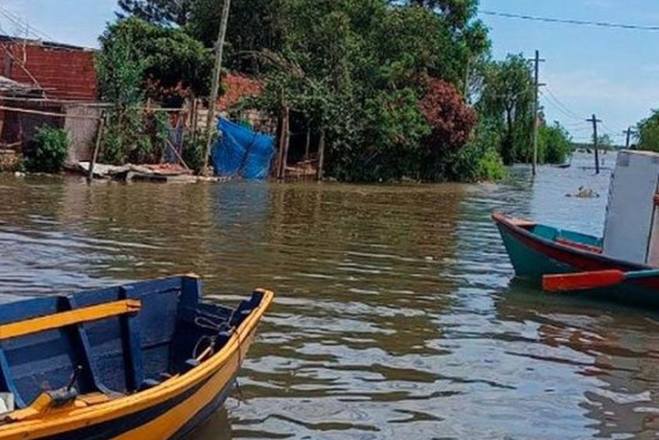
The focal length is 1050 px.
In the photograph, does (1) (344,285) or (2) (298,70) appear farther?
(2) (298,70)

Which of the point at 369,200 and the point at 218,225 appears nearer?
the point at 218,225

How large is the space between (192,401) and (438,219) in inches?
749

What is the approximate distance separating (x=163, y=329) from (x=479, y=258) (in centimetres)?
1064

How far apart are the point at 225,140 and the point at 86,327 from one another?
84.7 feet

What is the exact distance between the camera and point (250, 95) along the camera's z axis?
116ft

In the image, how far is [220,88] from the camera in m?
34.4

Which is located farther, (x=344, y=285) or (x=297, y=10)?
(x=297, y=10)

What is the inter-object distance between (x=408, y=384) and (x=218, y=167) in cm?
2401

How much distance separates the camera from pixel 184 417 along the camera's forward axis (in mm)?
6600

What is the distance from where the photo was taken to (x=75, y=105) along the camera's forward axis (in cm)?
2885

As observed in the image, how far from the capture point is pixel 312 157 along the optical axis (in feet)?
121

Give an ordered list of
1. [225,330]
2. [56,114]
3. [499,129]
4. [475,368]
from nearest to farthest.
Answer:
[225,330]
[475,368]
[56,114]
[499,129]

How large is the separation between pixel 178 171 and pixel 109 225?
1216 cm

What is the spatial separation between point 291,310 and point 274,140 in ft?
77.3

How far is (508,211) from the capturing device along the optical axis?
3045cm

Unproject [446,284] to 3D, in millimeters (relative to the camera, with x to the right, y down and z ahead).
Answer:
(1614, 885, 14730)

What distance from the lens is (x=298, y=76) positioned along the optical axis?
3631 centimetres

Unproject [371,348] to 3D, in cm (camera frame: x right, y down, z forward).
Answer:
(40, 124, 1030)

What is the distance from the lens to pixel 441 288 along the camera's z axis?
565 inches

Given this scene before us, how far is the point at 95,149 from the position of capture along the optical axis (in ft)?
91.2

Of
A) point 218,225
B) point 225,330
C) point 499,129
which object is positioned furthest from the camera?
point 499,129

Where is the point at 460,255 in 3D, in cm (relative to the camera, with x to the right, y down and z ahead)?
(223, 60, 1815)
